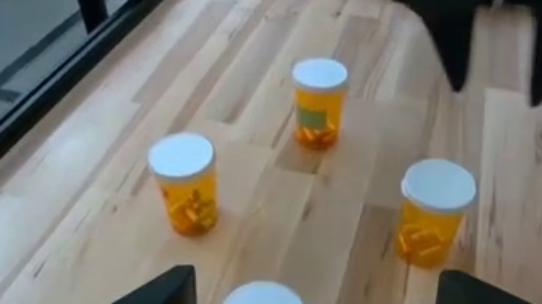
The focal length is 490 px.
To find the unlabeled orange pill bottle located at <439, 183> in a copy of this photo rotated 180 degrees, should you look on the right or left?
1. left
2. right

1

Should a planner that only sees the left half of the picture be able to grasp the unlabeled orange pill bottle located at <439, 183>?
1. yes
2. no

2

